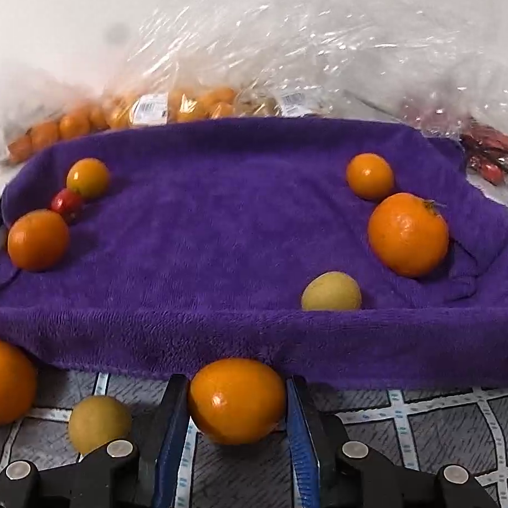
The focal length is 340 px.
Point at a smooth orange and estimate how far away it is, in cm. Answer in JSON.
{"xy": [235, 396], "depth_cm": 10.3}
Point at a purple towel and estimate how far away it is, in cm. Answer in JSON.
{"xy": [186, 269], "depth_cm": 18.2}
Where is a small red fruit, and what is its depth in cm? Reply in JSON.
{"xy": [66, 204], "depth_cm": 21.5}
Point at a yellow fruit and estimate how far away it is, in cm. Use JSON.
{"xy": [99, 419], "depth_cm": 11.0}
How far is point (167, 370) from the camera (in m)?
0.131
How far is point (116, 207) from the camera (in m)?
0.233
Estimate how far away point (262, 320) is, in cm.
11.4
